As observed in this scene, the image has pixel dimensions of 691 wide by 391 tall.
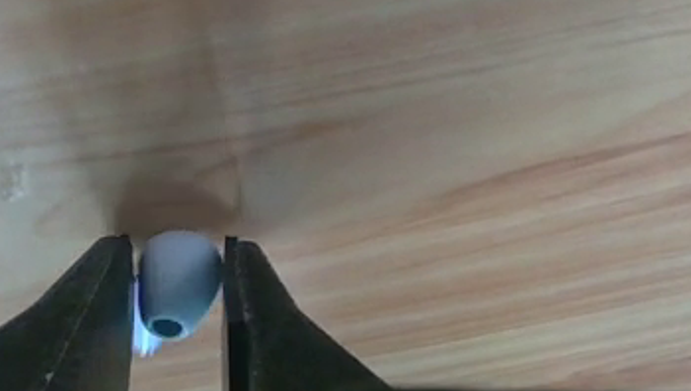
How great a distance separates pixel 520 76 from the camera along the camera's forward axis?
13.4 cm

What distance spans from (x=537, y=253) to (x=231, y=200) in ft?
0.215

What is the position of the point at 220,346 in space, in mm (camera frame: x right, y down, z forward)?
(-14, 16, 92)

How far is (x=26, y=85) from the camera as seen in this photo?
0.115 metres

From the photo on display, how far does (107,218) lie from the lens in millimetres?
142

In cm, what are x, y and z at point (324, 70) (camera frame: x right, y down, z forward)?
(-0.3, -1.8, 12.4)

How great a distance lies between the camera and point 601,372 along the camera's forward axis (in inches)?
9.02

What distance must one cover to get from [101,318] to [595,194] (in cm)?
9.8

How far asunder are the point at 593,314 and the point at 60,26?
14.1 centimetres

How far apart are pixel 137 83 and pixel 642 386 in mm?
175

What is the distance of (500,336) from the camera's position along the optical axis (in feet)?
0.668

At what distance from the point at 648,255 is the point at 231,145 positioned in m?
0.096

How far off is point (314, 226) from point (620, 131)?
0.054 meters

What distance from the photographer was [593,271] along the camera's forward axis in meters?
0.186

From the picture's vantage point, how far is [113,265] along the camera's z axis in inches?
4.77

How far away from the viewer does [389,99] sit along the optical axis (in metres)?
0.132

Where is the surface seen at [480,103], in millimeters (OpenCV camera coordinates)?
(20, -14, 137)

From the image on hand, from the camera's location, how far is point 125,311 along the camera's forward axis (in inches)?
4.82
